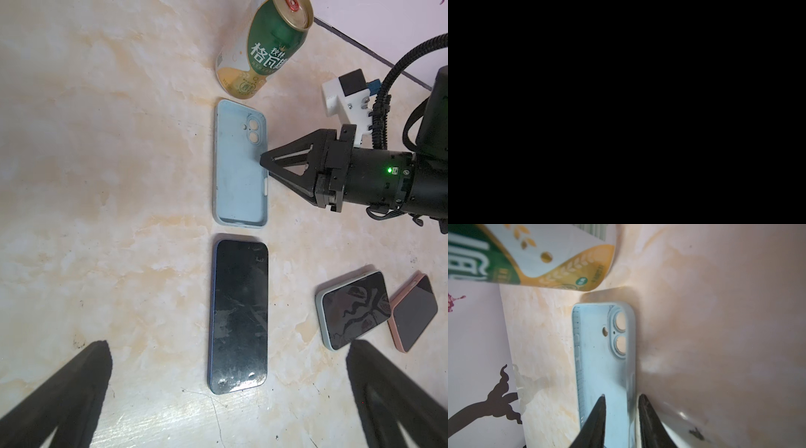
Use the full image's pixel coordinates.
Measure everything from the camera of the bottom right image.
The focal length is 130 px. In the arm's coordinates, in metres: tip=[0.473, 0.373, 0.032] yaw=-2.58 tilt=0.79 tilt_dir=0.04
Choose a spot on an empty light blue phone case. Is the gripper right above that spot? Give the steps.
Empty light blue phone case: pixel (599, 350)
Where the gripper would land: (624, 398)
Gap right in the image ~ -0.035 m
Gap up in the image ~ 0.030 m
Image right, in the arm's axes = (cos(yaw), sin(yaw)) = (cos(-2.58), sin(-2.58)) = (-0.846, -0.533)
Image up, in the arm's axes = (-sin(yaw), cos(yaw)) = (0.533, -0.846)
Move = gap right * image right + gap up * image up = -0.035 * (-0.846, -0.533) + 0.030 * (0.533, -0.846) = (0.046, -0.007) m
Target = tip + move = (0.473, 0.373) + (0.046, -0.007) = (0.519, 0.366) m
Distance to move = sqrt(0.046**2 + (-0.007)**2) = 0.047 m
Lined up (within 0.02 m)? 0.047 >= 0.02, so no
